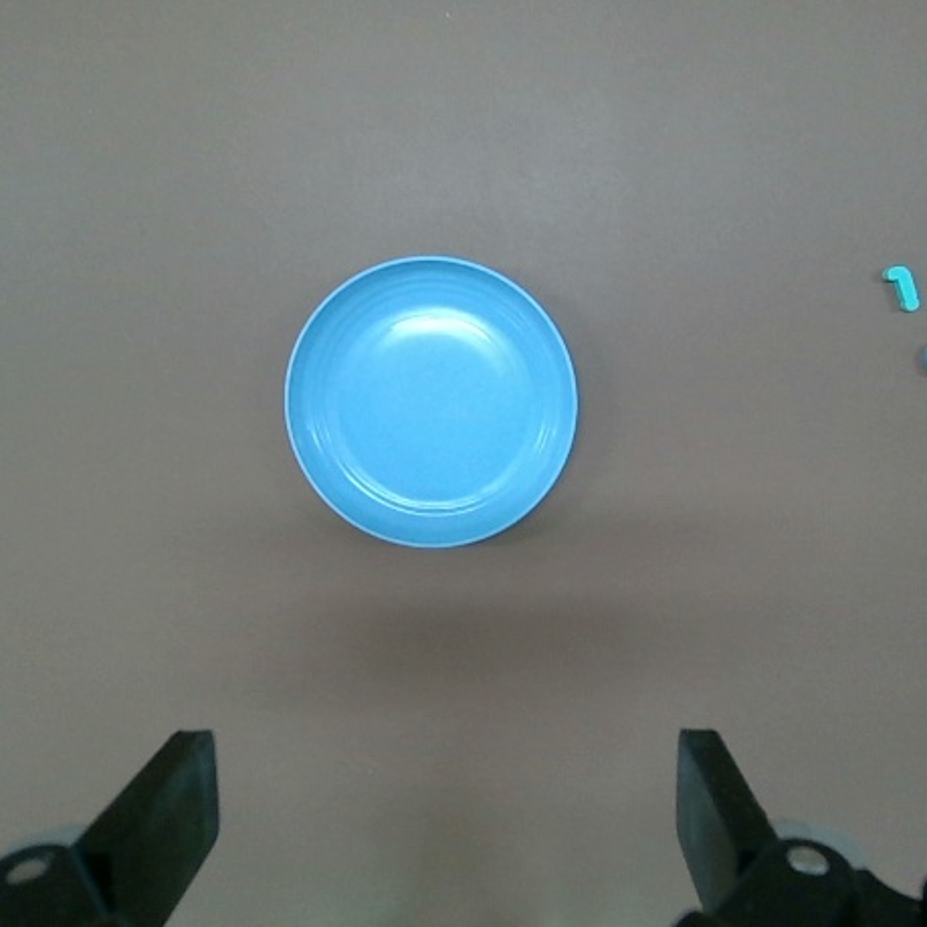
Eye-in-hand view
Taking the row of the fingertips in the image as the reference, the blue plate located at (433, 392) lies above it.
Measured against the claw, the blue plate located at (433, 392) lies left.
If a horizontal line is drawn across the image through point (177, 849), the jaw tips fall above it.
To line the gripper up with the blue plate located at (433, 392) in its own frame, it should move 3.6 cm left and 6.9 cm up.
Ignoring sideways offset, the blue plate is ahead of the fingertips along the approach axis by 38.9 cm.
